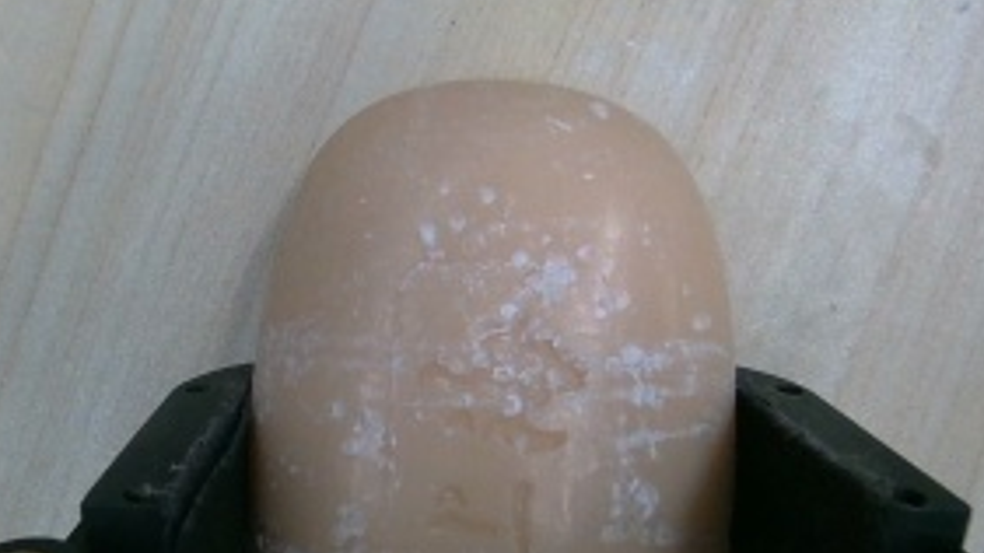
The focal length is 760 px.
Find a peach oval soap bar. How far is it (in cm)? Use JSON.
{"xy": [492, 383], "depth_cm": 7.3}
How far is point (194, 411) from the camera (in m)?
0.083
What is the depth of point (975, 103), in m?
0.108
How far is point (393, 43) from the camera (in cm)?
11.0
